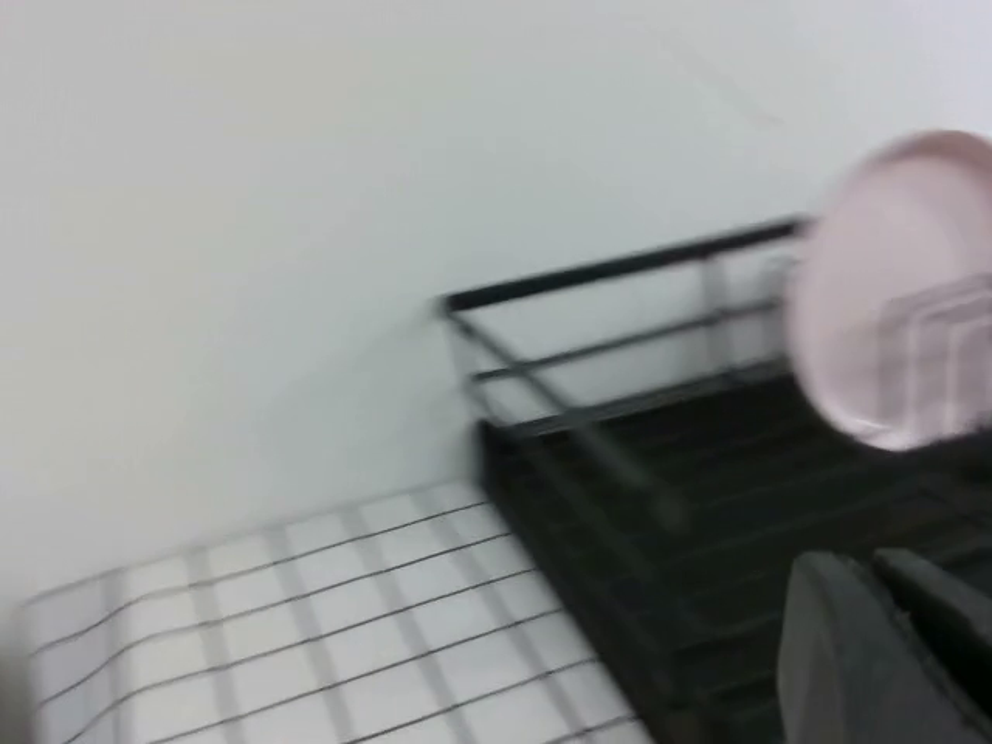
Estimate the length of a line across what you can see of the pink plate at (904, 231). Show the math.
Actual size ≈ 16.4 cm
Edges: (888, 149), (888, 448)
Size in the image = 448 − 149 = 299 px
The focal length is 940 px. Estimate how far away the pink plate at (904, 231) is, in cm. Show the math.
Distance from the camera = focal length × actual size / size in the image = 940 × 16.4 / 299 = 51.6 cm
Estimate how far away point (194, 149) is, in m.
0.49
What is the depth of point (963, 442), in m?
0.54
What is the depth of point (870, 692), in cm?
8.1
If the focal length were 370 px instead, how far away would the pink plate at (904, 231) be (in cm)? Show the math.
Distance from the camera = focal length × actual size / size in the image = 370 × 16.4 / 299 = 20.3 cm
